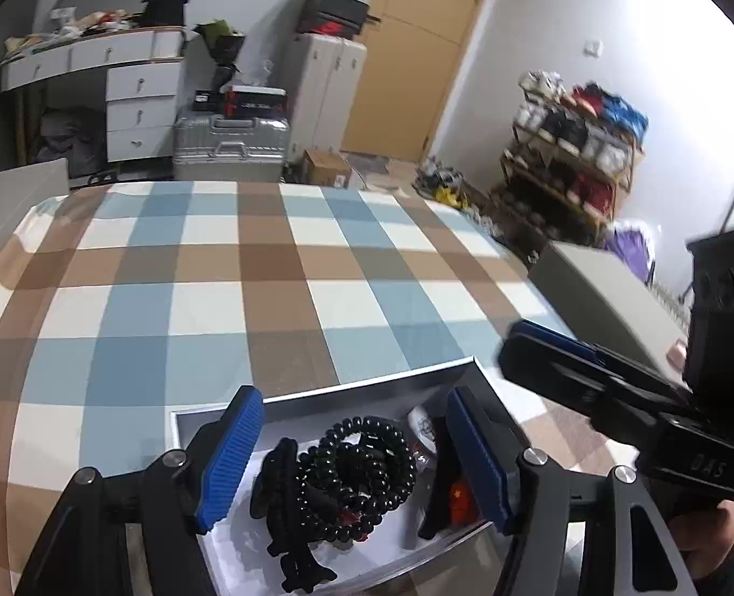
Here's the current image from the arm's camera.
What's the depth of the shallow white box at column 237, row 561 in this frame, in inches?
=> 5
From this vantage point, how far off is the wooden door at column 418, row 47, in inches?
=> 68
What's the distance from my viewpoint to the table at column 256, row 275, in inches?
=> 12
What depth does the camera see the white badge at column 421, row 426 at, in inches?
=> 8
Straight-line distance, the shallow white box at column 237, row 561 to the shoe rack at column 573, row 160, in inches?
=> 69
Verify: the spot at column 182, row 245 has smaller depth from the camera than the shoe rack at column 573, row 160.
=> Yes.
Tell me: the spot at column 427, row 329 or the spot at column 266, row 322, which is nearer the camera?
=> spot at column 266, row 322
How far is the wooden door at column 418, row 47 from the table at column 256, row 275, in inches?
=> 88
